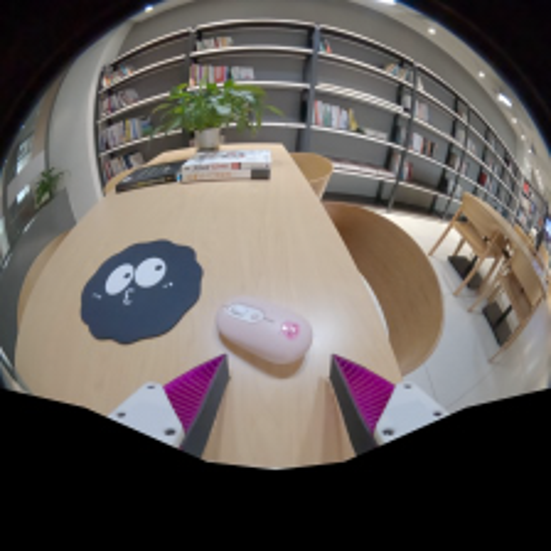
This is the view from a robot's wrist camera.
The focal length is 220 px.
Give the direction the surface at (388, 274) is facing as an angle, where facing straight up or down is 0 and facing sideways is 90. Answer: approx. 78°
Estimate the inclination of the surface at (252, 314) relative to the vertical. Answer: approx. 79°
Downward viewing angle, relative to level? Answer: approx. 44°
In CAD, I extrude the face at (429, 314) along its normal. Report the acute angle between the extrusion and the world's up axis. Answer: approx. 77°
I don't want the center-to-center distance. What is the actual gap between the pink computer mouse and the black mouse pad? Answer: approx. 0.05 m
